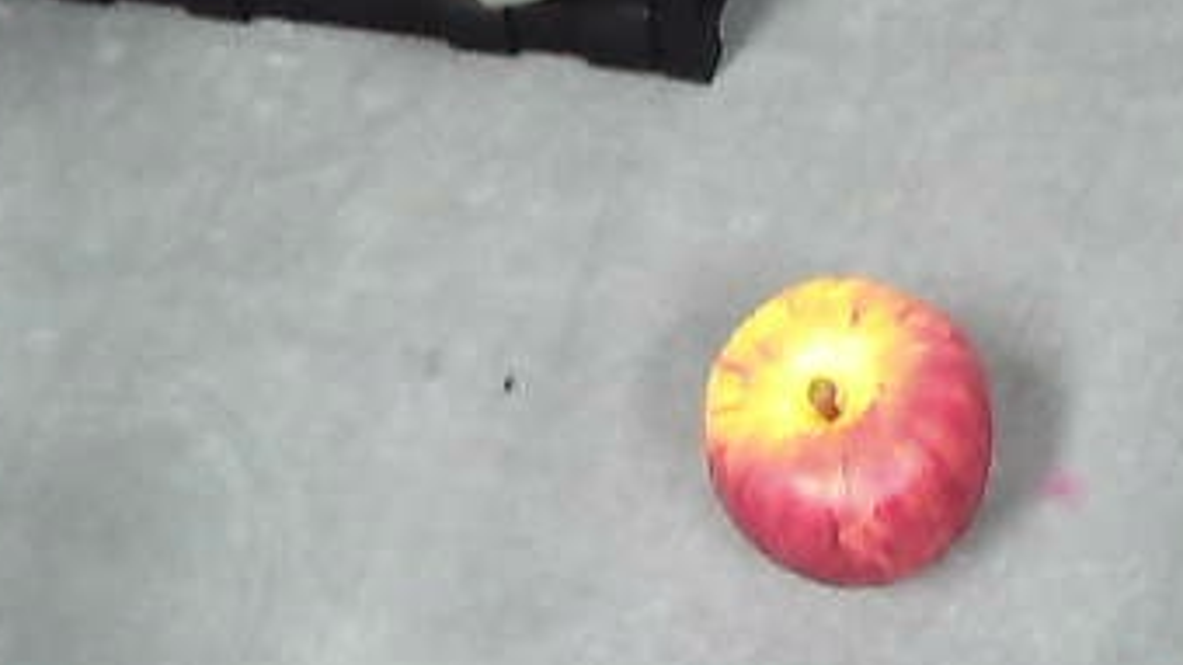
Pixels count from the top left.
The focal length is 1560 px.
the apple at [850, 426] width: 6.5 centimetres
